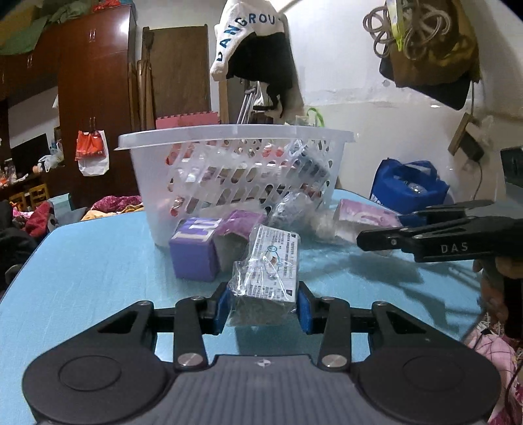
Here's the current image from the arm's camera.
What depth does the camera see the blue bag at? Report lengths in centimetres. Use a full sentence. The blue bag sits 61.7 cm from the camera.
What's the end-to-end length of the purple box @ column 193, row 251? Report lengths in centimetres. Use a full sentence. The estimate for the length of the purple box @ column 193, row 251 is 5.8 cm.
Looking at the purple box @ column 193, row 251, how wide is it? Report lengths in centimetres. Use a full sentence. The purple box @ column 193, row 251 measures 4.0 cm across.
depth of the purple box @ column 193, row 251
Report lengths in centimetres. Use a full sentence. In camera coordinates, the purple box @ column 193, row 251 has a depth of 19.7 cm.
